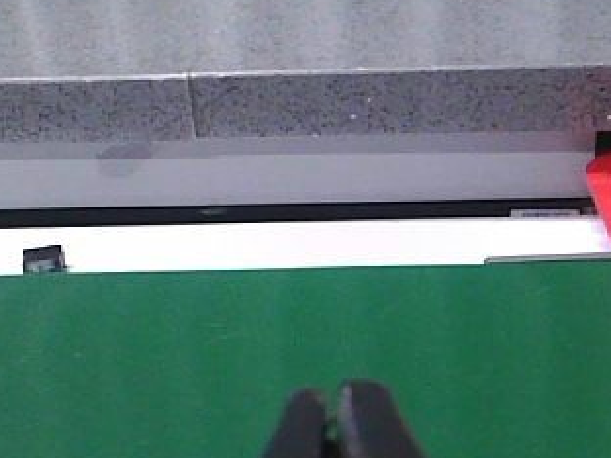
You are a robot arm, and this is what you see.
### depth of the spot at (314, 87)
I need it in cm. Leave out the unit.
51.8

### depth of the spot at (165, 314)
I need it in cm. Leave out the unit.
36.3

### depth of the spot at (132, 124)
I need it in cm. Leave out the unit.
54.1

### depth of the spot at (545, 163)
I need it in cm. Leave out the unit.
54.2

